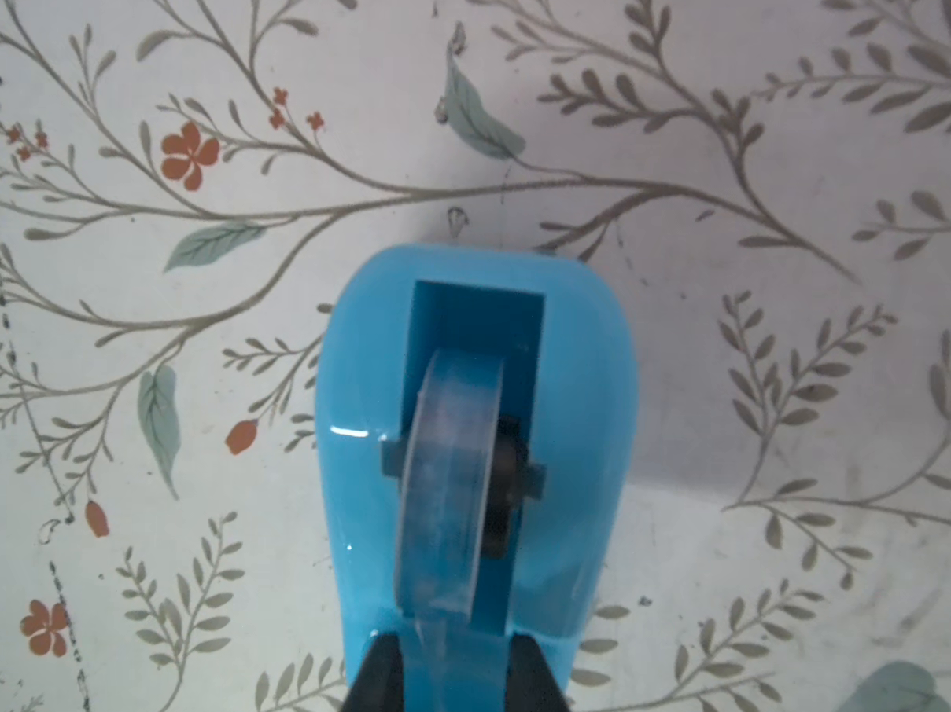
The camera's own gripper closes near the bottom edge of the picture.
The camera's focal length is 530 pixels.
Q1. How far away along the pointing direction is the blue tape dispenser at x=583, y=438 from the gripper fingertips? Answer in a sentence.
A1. Along the gripper's pointing direction, the blue tape dispenser at x=583, y=438 lies ahead of the fingertips by 0.8 cm.

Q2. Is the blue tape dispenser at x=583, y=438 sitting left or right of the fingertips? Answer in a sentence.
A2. Relative to the end effector, the blue tape dispenser at x=583, y=438 falls on the right.

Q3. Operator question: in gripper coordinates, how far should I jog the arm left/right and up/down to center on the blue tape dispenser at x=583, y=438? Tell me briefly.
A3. Shift 2.0 cm right and 4.2 cm up.

